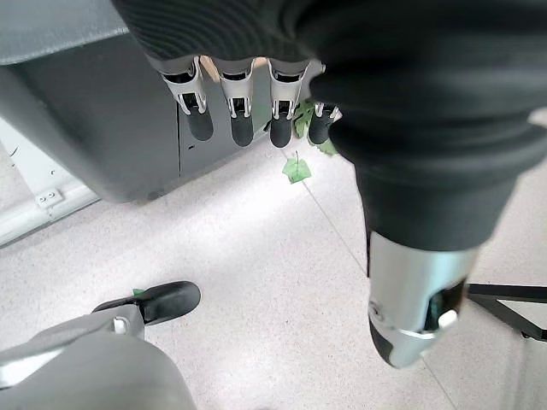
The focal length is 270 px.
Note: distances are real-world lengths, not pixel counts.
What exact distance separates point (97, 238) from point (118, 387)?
0.379 m

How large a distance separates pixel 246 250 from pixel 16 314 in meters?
0.385

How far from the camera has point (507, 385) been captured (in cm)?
68.0

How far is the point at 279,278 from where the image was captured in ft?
1.861

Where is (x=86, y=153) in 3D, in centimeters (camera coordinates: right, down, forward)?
(-19.6, -6.9, 27.3)

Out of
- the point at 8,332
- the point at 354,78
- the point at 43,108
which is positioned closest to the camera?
the point at 354,78

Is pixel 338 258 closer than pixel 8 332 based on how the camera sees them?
No

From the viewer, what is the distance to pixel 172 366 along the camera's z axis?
22.9cm

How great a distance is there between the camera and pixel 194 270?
1.711ft

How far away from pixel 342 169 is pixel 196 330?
1.615ft

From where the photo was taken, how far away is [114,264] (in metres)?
0.481

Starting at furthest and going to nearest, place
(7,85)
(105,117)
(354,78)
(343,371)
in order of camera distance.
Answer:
1. (343,371)
2. (105,117)
3. (7,85)
4. (354,78)

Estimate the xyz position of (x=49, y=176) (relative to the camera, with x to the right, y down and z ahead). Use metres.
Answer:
(-0.401, -0.077, 0.467)

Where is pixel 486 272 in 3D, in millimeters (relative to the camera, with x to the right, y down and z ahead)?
(568, 144, 736)

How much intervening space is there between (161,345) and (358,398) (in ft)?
1.350

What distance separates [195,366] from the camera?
488 millimetres

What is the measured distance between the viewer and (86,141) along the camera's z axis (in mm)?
257

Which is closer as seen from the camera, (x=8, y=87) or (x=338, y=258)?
(x=8, y=87)

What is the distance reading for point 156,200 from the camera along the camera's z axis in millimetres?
526

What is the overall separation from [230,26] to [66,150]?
10.76 inches

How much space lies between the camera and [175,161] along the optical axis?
0.404m

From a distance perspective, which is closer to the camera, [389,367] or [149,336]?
[149,336]

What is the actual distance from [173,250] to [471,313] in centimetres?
74.3
